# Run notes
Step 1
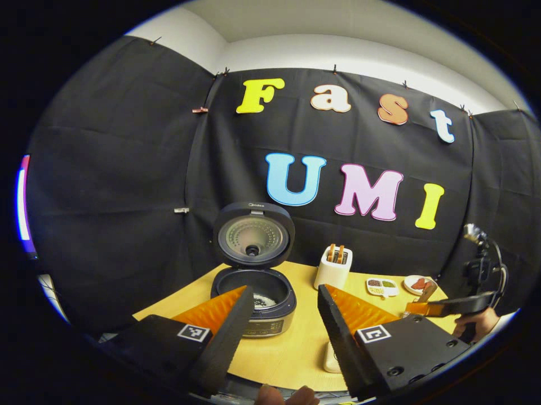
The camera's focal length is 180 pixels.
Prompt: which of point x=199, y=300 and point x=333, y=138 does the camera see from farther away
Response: point x=333, y=138

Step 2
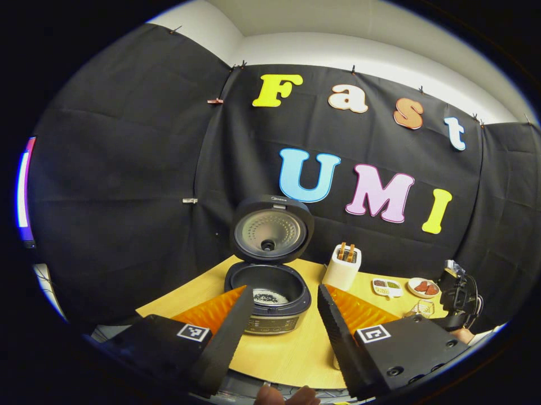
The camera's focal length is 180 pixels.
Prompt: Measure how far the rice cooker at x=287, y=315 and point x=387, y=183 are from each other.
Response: 34.7 in

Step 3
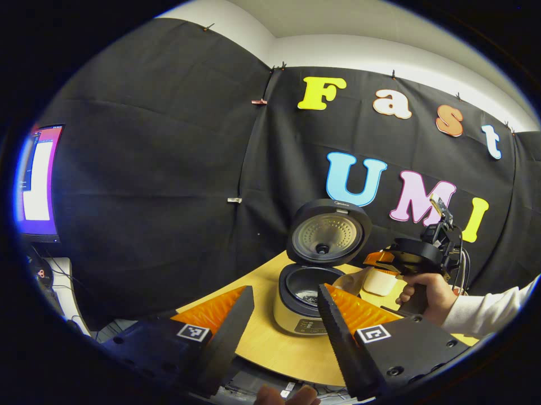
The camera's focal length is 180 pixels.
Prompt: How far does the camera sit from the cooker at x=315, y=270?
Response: 20.4 in

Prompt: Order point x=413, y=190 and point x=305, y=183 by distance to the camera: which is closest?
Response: point x=413, y=190

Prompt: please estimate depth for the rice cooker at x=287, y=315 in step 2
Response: 13.3 in

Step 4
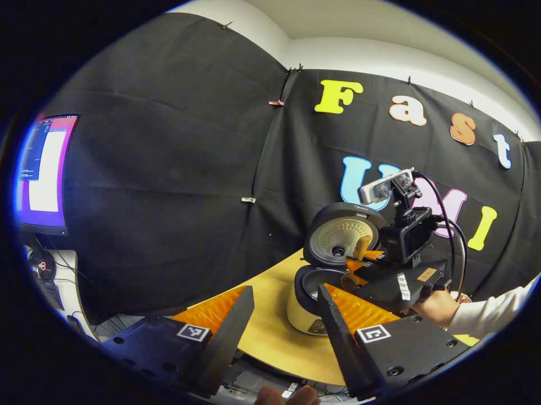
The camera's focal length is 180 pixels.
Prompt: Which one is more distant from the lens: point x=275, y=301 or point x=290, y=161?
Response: point x=290, y=161

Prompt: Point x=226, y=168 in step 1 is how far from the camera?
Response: 42.4 in

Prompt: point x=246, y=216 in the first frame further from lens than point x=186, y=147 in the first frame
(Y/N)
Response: N

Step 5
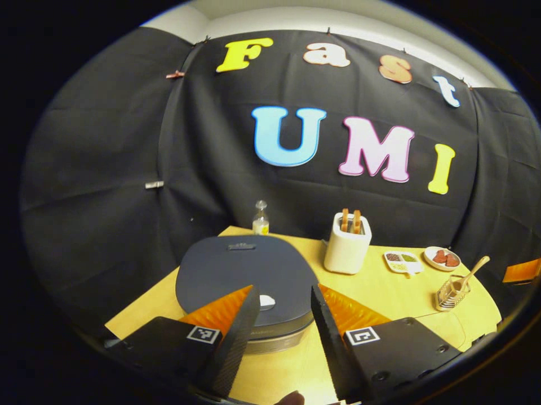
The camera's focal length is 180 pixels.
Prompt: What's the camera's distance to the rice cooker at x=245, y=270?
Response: 10.7 in

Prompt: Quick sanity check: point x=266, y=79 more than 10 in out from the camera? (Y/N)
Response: Y

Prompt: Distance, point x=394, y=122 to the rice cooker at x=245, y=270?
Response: 35.4 in

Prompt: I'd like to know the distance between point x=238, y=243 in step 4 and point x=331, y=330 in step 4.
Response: 43.8 in

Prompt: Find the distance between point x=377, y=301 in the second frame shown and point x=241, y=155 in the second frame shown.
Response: 43.9 in

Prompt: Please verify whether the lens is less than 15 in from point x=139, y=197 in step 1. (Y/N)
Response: N

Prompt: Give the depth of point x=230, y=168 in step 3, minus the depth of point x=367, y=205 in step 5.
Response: 10.9 in

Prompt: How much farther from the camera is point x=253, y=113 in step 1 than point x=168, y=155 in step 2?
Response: 7.0 in

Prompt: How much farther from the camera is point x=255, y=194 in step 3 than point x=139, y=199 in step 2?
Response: 17.1 in

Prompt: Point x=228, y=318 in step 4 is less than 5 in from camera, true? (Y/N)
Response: Y

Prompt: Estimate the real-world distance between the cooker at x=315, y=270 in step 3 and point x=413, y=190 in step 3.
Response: 28.9 in

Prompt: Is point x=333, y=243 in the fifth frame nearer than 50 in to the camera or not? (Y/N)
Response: Y

